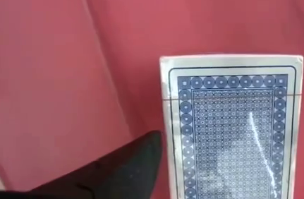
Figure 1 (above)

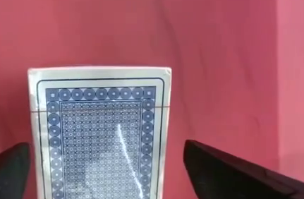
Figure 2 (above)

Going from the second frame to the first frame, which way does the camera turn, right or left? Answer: Left.
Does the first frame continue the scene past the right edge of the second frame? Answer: No.
